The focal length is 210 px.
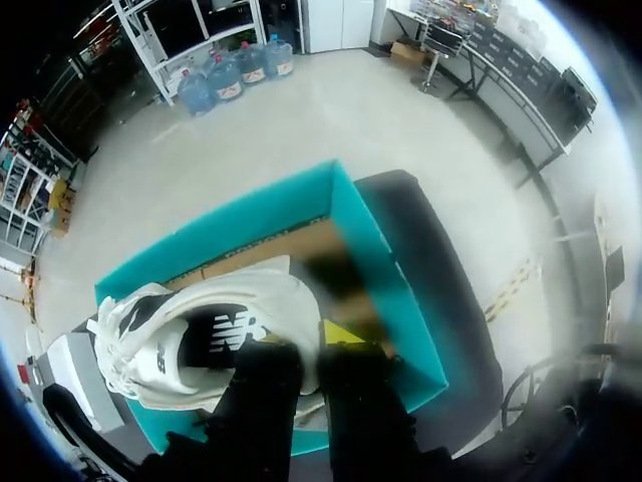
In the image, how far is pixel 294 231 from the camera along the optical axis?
35.5cm

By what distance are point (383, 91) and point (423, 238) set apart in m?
1.872

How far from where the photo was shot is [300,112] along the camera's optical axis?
4.743 feet

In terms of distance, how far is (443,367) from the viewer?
291mm

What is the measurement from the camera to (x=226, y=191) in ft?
4.212

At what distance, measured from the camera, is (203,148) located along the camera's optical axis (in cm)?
139.4

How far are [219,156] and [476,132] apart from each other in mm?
2371

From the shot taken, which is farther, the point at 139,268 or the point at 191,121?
the point at 191,121

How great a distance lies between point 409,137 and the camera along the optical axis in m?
1.370

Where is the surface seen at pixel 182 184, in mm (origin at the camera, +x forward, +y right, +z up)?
(1323, -991, 443)

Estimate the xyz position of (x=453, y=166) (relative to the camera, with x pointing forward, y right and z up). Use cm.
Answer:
(130.1, 107.8, 59.7)

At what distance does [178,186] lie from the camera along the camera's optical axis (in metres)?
1.321

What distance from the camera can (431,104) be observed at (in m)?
1.496

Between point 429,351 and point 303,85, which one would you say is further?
point 303,85

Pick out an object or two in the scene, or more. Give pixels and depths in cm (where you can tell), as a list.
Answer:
- shoe (202, 342)
- shoebox (401, 302): 21.2 cm

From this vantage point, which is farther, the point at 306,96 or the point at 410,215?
the point at 306,96

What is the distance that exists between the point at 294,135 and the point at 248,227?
4.390 ft

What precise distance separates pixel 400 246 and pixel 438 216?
108.5 centimetres
